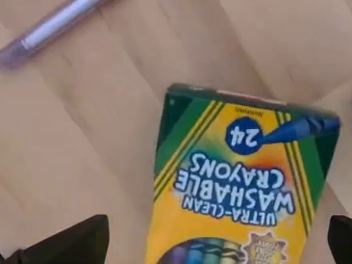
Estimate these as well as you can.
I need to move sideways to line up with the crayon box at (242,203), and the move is 1 cm to the right.
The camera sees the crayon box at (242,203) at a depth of 13 cm.
